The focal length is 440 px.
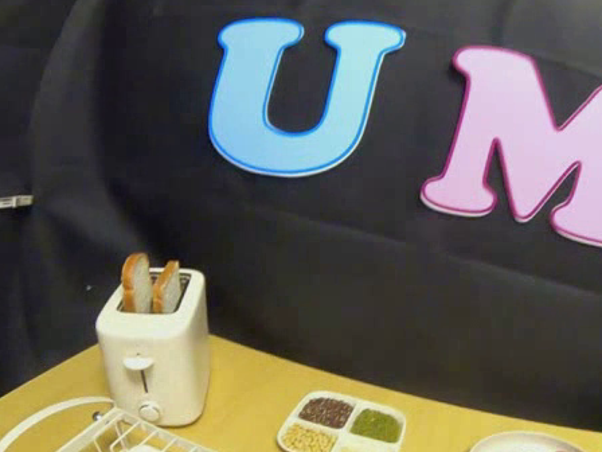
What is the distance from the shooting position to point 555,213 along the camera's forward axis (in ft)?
1.93

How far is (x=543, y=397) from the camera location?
0.62 m

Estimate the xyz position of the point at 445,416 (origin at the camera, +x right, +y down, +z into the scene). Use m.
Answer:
(0.195, 0.315, 0.554)

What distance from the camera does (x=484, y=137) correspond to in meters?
0.62

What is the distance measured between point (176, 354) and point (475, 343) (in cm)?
46.7

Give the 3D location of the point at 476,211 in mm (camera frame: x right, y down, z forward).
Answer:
(263, -29, 631)

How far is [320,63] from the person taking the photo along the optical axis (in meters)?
0.69

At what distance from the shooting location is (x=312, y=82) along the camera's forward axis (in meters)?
0.70

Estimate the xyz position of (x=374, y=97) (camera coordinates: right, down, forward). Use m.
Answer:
(0.101, -0.234, 0.668)

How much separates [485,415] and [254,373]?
0.37 meters

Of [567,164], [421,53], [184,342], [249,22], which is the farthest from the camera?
[249,22]

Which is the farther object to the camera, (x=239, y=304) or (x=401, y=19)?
(x=239, y=304)

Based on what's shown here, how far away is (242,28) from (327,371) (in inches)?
28.55

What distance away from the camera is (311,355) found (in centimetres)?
75.7

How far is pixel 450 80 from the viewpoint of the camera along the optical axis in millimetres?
625

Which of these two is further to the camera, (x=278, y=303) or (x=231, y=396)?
(x=278, y=303)

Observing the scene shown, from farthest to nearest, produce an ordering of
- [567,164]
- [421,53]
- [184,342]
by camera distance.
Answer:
[421,53], [567,164], [184,342]

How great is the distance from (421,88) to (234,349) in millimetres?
586

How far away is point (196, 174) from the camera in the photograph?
2.595 feet

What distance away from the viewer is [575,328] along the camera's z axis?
591mm

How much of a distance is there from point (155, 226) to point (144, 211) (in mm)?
44

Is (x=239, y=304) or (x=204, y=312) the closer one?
(x=204, y=312)
